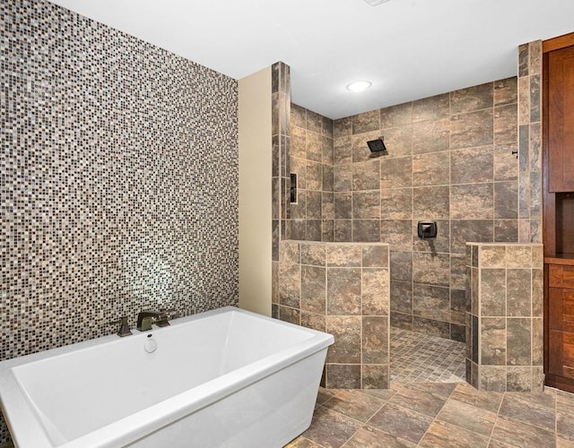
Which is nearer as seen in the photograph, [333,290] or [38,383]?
[38,383]

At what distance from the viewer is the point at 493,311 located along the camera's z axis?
243cm

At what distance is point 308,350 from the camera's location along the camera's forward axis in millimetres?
1898

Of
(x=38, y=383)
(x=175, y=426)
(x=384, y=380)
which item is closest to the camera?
(x=175, y=426)

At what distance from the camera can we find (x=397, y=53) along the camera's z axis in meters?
2.69

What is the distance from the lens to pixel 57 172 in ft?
6.70

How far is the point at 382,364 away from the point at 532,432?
0.90 metres

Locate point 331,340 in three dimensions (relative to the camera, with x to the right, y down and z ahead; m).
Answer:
(0.27, 0.71, 2.08)

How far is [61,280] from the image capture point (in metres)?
2.06

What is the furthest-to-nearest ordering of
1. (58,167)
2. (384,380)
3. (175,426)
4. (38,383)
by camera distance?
1. (384,380)
2. (58,167)
3. (38,383)
4. (175,426)

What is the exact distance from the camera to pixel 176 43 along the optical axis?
2498 millimetres

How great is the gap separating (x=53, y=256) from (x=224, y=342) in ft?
4.23

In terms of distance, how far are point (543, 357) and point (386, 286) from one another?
122 cm

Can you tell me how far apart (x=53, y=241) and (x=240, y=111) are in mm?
1846

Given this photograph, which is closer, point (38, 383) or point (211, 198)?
point (38, 383)

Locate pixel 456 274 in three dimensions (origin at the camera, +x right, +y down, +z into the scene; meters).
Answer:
(1.71, 0.51, 3.43)

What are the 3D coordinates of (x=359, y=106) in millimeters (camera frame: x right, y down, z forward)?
(827, -1351, 3900)

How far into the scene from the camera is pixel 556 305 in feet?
7.88

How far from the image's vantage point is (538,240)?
2451mm

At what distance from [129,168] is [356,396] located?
226 centimetres

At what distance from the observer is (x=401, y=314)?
3816 mm

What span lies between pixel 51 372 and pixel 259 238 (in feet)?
5.49

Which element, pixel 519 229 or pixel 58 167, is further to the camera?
pixel 519 229
